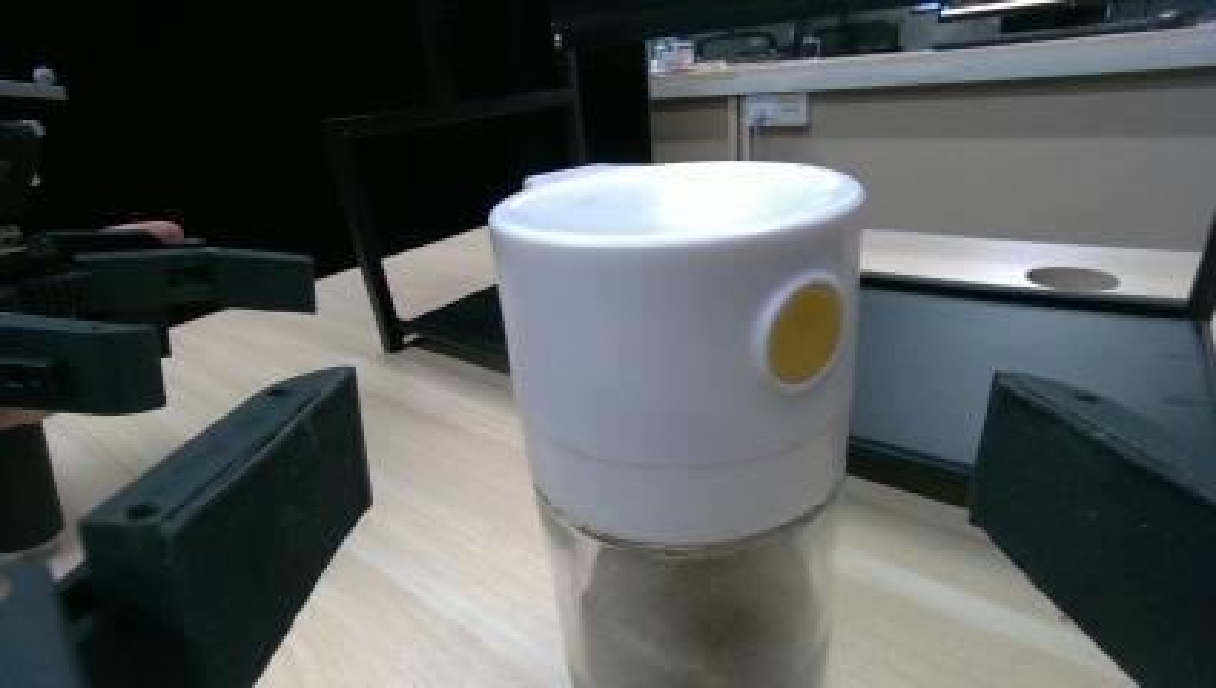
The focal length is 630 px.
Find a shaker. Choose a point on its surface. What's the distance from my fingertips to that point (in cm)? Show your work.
Where the fingertips would meet: pixel (656, 380), depth ≈ 11.2 cm
Shaker: pixel (684, 399), depth ≈ 9.1 cm
Ahead = object depth − fingertip depth = 9.1 − 11.2 = -2.1 cm
Right of the fingertips ≈ 0.2 cm
Down from the fingertips ≈ 0.2 cm
Straight-line distance = √(ahead² + right² + down²) = √((-2.1)² + 0.2² + 0.2²) = 2.1 cm
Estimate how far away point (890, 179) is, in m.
1.561
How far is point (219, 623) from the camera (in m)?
0.062
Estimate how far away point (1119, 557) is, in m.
0.069
